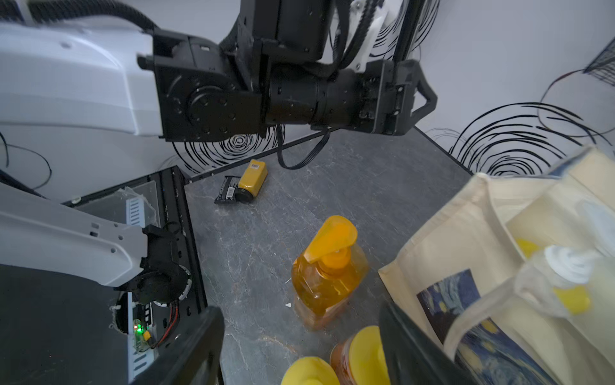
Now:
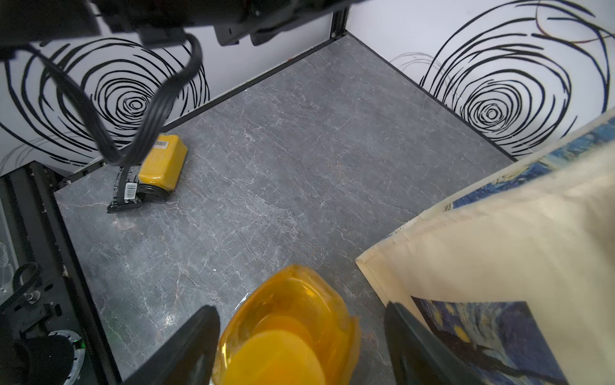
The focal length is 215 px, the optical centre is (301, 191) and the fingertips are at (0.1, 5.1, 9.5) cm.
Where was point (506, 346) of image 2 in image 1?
[462, 300]
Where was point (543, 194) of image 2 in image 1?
[465, 201]
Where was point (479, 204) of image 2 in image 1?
[444, 210]
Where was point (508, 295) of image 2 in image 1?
[462, 267]
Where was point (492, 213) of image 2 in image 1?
[452, 216]
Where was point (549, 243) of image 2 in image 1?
[476, 230]
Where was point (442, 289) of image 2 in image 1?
[432, 276]
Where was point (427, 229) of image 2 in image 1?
[425, 235]
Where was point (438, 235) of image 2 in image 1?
[430, 238]
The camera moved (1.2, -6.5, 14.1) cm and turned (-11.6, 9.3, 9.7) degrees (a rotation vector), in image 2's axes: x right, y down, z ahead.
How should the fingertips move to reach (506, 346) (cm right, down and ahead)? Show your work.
Same point in image 1: (462, 300)
Lens distortion: small
Corrected for the turn = (462, 300) rotated by (11.6, -9.3, -9.7) degrees = (415, 221)
Disparity in y = 221 - 346 = -125 px
Pixels from centre = 221 - 191 = 30 px
Depth = (focal length * move down - pixels from centre * move ahead) / disparity = (215 * (-6.5) - 30 * 14.1) / (-125) = (-1397.5 - 423) / (-125) = -1820.5 / (-125) = 14.6 cm
Right of the camera: about 14.0 cm
Down from the camera: about 9.8 cm
From the fingertips = (right, down, depth) - fingertips = (14.0, 9.8, 14.6) - (0.1, 5.1, 9.5) = (13.9, 4.7, 5.1) cm
Between the fingers? no
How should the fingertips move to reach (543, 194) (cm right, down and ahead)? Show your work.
Same point in image 1: (465, 201)
Lens distortion: small
Corrected for the turn = (465, 201) rotated by (11.6, -9.3, -9.7) degrees = (414, 135)
Disparity in x = 414 - 543 = -129 px
Pixels from centre = 414 - 301 = 113 px
Depth = (focal length * move right - pixels from centre * move ahead) / disparity = (215 * 1.2 - 113 * 14.1) / (-129) = (258 - 1593.3) / (-129) = -1335.3 / (-129) = 10.4 cm
Right of the camera = (x - centre x) * depth / focal length = (543 - 301) * 10.4 / 215 = 11.7 cm
Down from the camera = (y - centre y) * depth / focal length = (194 - 191) * 10.4 / 215 = 0.1 cm
From the fingertips = (right, down, depth) - fingertips = (11.7, 0.1, 10.4) - (0.1, 5.1, 9.5) = (11.6, -5.0, 0.9) cm
Between the fingers? no
